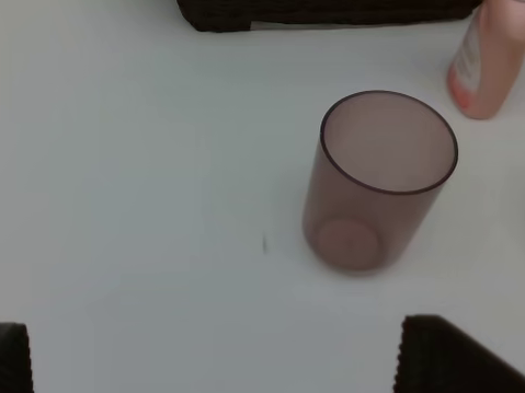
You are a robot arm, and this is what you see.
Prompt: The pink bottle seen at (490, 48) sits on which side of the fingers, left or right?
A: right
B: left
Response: A

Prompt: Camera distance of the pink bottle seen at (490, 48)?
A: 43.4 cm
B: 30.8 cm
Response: A

